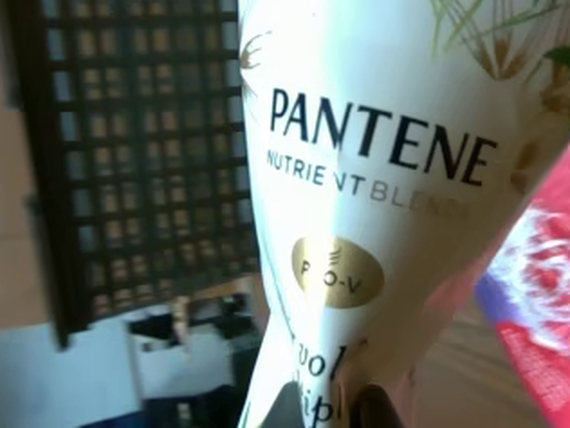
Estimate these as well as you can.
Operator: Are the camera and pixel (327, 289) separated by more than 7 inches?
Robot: no
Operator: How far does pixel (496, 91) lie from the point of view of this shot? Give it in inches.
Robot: about 3.1 inches
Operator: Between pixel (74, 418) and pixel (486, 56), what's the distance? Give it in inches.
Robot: about 155.8 inches
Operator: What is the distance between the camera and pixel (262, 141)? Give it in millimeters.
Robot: about 88 millimeters
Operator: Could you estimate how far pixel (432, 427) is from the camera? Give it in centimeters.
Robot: about 45.2 centimeters
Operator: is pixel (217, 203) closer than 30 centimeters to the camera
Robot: no
